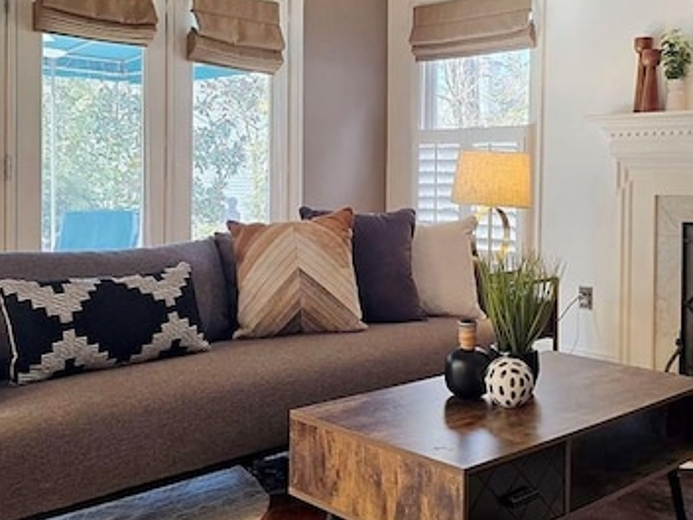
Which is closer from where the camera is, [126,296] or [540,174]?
[126,296]

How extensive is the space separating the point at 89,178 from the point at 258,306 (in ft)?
4.55

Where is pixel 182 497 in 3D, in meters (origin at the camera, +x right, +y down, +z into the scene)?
(-0.54, 0.78, 2.90)

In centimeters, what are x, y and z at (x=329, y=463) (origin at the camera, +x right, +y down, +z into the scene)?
(-4, 48, 208)

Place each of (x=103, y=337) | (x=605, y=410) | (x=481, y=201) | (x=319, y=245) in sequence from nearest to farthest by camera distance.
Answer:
(x=605, y=410) → (x=103, y=337) → (x=319, y=245) → (x=481, y=201)

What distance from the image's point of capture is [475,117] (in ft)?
16.6

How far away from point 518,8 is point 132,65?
2.15 m

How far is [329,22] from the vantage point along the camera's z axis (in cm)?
510

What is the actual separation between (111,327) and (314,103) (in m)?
2.68

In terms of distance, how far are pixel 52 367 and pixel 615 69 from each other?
317cm

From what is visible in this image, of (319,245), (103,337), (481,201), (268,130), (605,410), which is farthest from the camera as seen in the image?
(268,130)

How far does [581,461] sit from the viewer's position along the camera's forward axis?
2354 mm

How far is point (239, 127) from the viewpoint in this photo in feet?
15.5

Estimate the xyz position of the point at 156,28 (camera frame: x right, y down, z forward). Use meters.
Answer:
(-0.96, -1.17, 4.23)

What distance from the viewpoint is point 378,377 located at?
3.05 metres

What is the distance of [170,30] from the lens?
4.32 metres

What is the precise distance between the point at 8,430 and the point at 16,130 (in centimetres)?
197

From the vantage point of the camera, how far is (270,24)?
4721 millimetres

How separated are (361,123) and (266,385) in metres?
2.96

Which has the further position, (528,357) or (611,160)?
(611,160)

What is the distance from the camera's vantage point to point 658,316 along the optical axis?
4244mm

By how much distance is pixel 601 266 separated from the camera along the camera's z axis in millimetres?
4478

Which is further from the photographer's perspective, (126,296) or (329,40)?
(329,40)
